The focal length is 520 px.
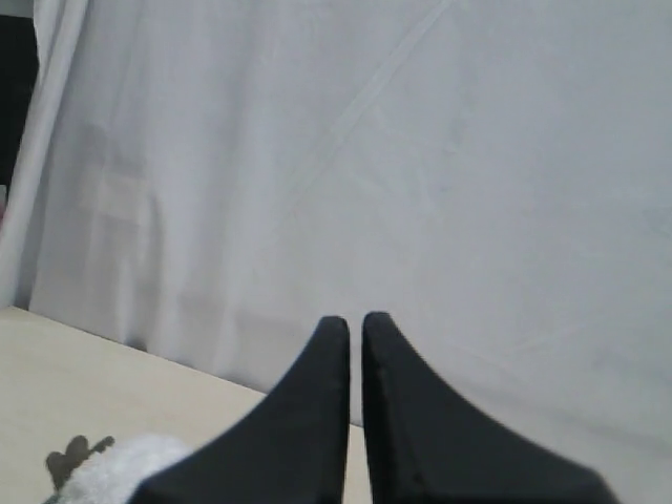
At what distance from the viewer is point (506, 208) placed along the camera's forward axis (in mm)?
717

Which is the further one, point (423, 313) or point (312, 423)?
point (423, 313)

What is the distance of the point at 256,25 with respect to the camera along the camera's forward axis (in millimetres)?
756

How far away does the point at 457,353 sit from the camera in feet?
2.512

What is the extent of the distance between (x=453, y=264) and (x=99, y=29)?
0.646m

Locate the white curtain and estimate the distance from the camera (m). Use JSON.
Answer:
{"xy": [440, 156], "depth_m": 0.728}

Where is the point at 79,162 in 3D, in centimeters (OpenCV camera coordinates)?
(-41.8, -11.0, 85.2)

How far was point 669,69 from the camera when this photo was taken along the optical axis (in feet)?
2.126

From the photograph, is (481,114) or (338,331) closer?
(338,331)

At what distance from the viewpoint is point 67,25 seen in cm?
76.3

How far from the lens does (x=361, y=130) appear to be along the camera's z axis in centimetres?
74.7

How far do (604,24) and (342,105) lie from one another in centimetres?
34.9

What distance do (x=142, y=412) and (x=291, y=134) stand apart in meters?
0.450

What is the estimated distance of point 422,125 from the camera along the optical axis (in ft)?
2.386

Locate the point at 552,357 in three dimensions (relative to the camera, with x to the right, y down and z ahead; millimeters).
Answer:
(305, 179, 731)

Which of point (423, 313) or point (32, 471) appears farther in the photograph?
point (423, 313)

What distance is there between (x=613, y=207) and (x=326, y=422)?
717mm

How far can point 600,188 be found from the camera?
686 mm
